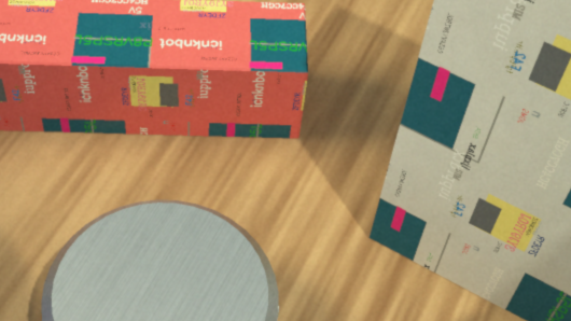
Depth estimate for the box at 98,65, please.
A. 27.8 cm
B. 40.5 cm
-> B. 40.5 cm
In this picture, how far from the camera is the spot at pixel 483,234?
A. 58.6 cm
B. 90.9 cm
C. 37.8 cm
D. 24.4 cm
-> C. 37.8 cm
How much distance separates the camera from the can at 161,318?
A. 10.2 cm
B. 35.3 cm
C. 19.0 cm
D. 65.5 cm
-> B. 35.3 cm
